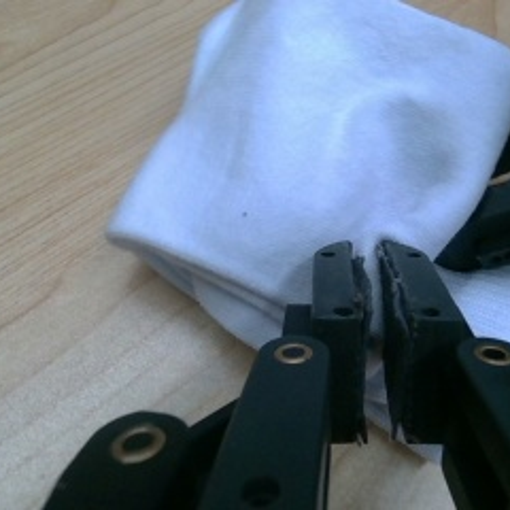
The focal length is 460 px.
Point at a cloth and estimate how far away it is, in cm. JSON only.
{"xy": [332, 143], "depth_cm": 9.7}
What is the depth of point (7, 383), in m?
0.106
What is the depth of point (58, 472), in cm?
9.9
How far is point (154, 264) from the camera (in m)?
0.103
